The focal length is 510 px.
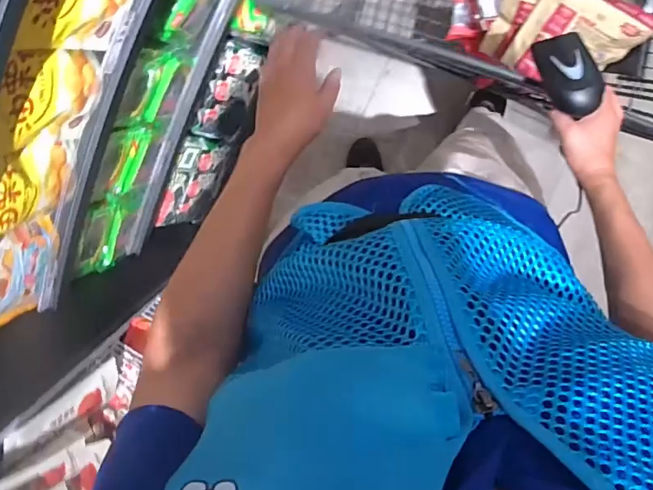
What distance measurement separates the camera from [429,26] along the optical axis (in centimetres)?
124.2

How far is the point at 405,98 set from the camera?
1.305 metres

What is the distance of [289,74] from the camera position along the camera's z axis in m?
0.522

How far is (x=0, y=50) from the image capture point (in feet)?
1.247

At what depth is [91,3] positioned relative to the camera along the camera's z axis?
523 mm

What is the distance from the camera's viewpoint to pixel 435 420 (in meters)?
0.215

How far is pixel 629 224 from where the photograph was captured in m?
0.461
